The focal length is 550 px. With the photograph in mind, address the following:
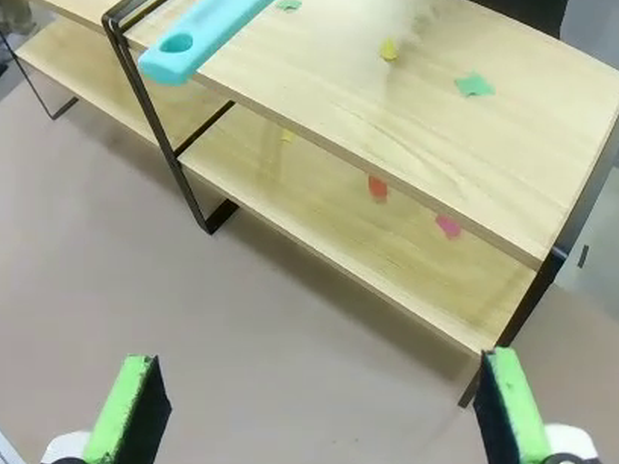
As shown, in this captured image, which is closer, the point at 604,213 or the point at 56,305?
the point at 56,305

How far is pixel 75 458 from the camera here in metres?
0.095

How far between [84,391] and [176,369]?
128 millimetres

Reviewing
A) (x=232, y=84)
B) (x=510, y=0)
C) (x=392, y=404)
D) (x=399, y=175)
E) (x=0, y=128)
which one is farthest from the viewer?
(x=0, y=128)

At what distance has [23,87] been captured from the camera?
0.946 metres

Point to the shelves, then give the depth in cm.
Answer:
[424, 100], 37.2 cm

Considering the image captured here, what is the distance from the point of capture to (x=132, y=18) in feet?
1.450

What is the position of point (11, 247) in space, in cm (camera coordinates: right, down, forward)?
(-45.9, 2.5, 75.6)

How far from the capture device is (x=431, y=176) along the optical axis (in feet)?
1.113

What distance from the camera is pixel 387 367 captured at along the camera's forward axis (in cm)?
61.6

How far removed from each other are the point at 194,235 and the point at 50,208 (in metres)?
0.254

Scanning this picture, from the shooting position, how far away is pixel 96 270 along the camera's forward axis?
2.367 feet

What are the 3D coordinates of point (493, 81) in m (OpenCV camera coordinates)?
(0.136, -0.111, 0.376)

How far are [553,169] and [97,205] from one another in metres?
0.652

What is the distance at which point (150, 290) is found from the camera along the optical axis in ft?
2.287

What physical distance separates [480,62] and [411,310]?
0.223 meters

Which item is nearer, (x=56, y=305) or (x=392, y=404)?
(x=392, y=404)

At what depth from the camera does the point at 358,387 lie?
0.607 metres
